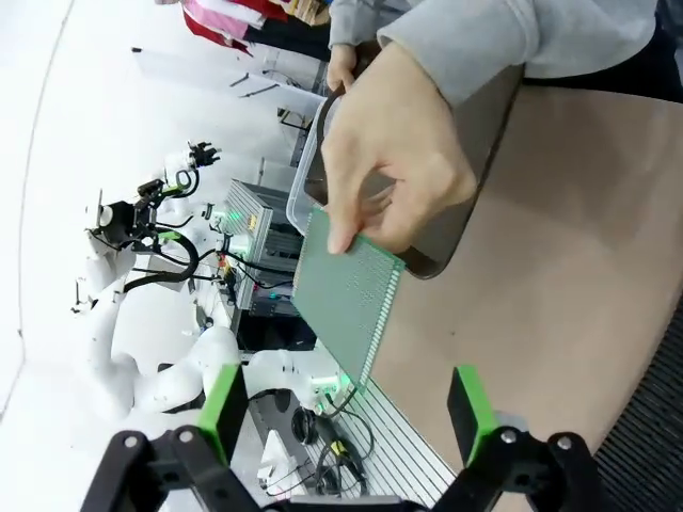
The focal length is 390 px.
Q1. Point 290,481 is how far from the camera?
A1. 3.9 ft.

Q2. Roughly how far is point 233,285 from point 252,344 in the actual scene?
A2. 2.6 ft.

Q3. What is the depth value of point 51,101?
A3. 6.8 ft.

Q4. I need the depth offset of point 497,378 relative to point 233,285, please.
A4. -5.3 ft.

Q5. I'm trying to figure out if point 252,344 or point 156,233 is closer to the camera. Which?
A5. Point 156,233.

